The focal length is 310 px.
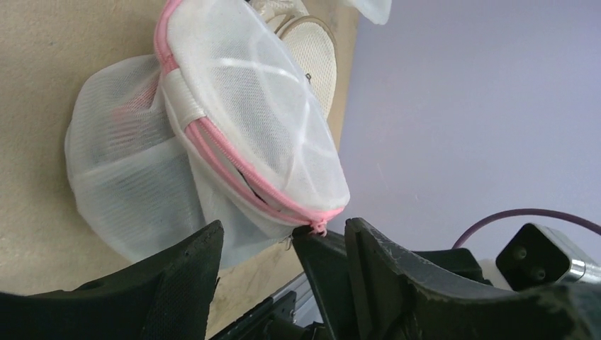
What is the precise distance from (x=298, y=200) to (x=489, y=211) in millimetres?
544

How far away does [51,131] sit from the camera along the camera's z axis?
0.548ft

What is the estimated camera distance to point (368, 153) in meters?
0.653

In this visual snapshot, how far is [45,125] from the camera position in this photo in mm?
164

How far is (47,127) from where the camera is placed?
16.5cm

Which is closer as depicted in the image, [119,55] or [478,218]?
[119,55]

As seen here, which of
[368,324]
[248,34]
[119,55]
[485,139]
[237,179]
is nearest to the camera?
[368,324]

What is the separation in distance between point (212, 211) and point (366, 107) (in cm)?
55.3

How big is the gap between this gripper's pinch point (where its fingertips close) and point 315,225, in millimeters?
22

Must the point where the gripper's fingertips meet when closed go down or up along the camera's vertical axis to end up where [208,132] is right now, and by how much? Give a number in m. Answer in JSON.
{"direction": "up", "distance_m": 0.043}

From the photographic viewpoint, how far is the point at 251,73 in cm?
15.7

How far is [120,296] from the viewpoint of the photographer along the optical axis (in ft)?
0.204

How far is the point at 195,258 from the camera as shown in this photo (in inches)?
4.04

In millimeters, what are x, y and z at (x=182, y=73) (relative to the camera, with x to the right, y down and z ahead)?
(-55, -45, 137)

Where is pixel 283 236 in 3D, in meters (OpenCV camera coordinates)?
(-0.012, 0.035, 0.170)

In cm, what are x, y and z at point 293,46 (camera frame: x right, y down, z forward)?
(-1.3, -13.6, 32.5)

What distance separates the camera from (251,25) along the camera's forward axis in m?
0.171

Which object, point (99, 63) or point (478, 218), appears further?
point (478, 218)

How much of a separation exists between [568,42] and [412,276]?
0.660 m

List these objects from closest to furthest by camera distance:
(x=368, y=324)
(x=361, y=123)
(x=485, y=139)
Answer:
(x=368, y=324) < (x=485, y=139) < (x=361, y=123)

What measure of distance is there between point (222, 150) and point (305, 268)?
0.083m

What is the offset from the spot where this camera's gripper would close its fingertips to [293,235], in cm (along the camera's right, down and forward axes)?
(0.2, 0.9, 1.9)

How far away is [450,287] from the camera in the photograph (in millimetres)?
71

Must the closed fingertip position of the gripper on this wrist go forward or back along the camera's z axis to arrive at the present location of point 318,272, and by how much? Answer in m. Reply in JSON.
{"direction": "forward", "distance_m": 0.025}

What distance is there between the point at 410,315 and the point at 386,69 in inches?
25.07

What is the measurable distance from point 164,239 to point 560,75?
26.16 inches

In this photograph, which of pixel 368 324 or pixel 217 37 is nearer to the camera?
pixel 368 324
